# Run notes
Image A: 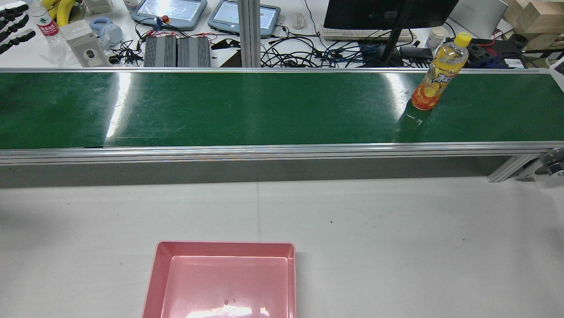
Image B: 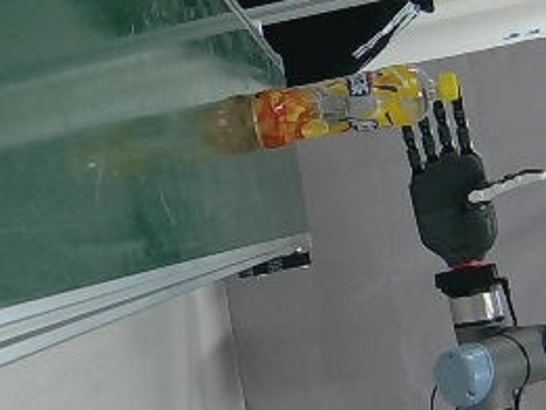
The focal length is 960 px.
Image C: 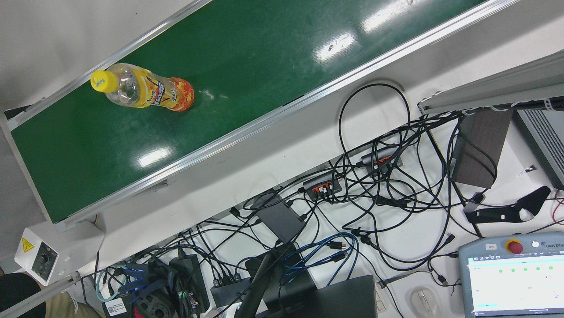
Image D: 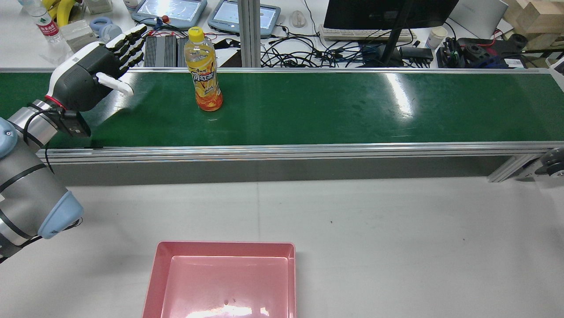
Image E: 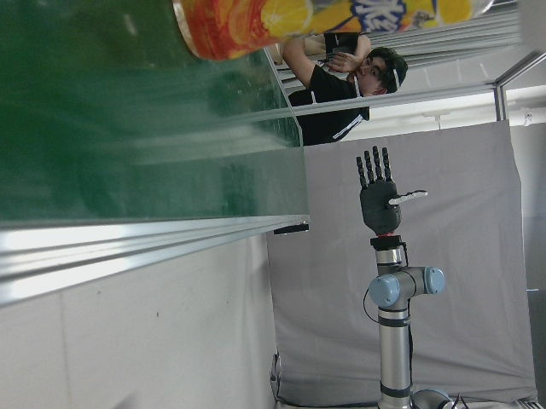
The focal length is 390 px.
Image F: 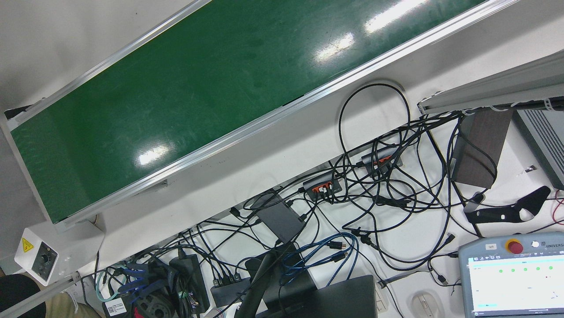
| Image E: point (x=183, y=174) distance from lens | 0.22 m |
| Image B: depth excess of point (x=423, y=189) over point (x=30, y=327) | 1.13 m |
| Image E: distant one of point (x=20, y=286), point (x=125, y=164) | Point (x=125, y=164) |
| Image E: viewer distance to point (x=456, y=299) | 1.44 m |
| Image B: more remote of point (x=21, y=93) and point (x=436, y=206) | Point (x=436, y=206) |
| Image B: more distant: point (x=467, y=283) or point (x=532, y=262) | Point (x=532, y=262) |
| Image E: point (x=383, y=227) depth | 1.16 m |
